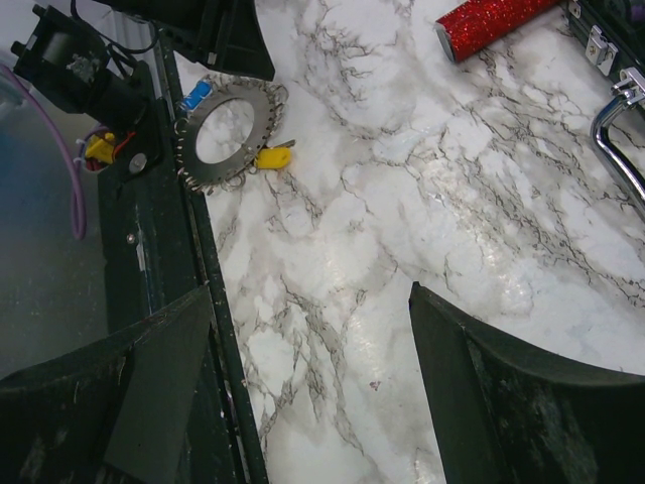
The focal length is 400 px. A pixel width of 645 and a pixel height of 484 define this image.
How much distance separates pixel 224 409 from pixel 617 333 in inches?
11.86

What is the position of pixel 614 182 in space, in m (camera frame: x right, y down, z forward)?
(0.198, -0.043, 0.268)

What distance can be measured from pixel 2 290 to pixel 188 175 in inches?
13.32

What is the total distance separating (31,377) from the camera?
0.072 meters

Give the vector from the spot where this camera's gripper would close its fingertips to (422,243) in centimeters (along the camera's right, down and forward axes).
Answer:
(8.3, -2.0, 16.4)

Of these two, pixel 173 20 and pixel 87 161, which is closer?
pixel 173 20

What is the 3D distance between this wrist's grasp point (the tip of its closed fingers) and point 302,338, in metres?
0.191

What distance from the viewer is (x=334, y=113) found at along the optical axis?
39.3 centimetres

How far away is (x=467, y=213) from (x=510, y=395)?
0.252 meters

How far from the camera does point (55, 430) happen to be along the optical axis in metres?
0.063

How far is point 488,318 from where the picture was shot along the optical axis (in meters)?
0.275

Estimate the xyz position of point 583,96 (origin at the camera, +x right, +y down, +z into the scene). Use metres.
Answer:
(0.195, -0.112, 0.295)

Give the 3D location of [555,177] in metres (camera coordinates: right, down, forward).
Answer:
(0.168, -0.048, 0.285)

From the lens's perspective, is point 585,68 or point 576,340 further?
point 585,68

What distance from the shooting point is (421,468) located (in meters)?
0.263

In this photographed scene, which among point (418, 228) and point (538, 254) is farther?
point (418, 228)

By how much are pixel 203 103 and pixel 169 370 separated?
0.445 metres

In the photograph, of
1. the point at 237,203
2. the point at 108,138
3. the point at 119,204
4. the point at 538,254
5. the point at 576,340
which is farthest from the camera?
the point at 108,138

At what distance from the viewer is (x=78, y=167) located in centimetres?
56.0

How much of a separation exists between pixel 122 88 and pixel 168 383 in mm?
492

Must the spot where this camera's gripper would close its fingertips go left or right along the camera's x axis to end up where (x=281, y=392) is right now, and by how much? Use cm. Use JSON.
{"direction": "left", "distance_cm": 3.0}

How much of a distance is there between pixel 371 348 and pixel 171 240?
25.8 centimetres

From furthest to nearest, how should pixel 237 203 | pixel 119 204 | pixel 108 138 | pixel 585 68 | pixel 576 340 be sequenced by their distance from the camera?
1. pixel 108 138
2. pixel 119 204
3. pixel 237 203
4. pixel 585 68
5. pixel 576 340

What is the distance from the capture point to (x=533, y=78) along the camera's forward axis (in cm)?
31.6

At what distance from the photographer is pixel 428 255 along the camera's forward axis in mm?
307

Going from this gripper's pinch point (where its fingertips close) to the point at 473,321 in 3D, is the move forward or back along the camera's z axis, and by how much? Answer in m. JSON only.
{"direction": "back", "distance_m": 0.041}

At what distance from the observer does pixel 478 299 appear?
0.925ft
